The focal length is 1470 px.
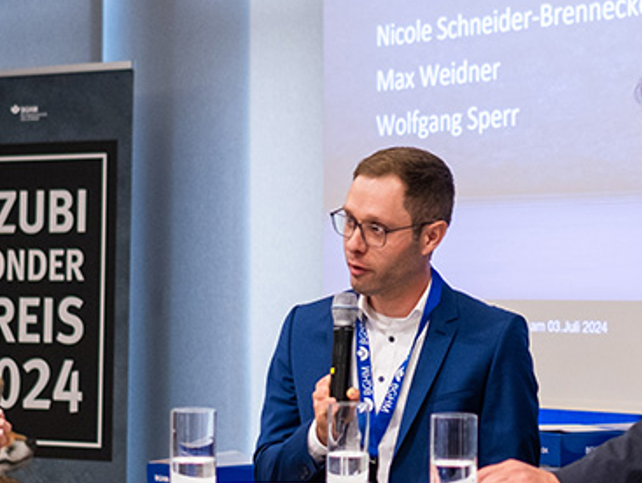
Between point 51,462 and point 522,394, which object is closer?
point 522,394

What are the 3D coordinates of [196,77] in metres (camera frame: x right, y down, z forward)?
(-0.47, -0.62, 5.61)

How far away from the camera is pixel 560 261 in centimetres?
400

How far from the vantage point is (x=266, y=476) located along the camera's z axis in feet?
8.29

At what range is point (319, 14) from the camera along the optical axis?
17.4ft

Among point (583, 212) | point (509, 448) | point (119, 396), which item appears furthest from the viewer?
point (119, 396)

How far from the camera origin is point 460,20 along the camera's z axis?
13.9 ft

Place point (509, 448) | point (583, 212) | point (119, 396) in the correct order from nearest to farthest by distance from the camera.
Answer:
1. point (509, 448)
2. point (583, 212)
3. point (119, 396)

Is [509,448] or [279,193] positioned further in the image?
[279,193]

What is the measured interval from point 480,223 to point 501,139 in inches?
9.6

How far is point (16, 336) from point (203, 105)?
1.11m

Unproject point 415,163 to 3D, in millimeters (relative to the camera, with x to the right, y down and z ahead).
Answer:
(166, -136, 2591)

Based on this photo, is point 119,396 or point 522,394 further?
point 119,396

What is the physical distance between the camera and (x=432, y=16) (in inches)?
170

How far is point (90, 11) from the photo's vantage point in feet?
19.3

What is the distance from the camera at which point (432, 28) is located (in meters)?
4.31

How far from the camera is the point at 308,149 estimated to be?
17.3 feet

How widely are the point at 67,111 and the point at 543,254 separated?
210 cm

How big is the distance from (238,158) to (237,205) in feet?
0.57

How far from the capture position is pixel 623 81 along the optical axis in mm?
3886

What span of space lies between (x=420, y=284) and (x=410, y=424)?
28cm

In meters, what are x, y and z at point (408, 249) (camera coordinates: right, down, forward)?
(0.15, 0.01, 2.54)

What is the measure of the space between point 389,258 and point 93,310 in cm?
288
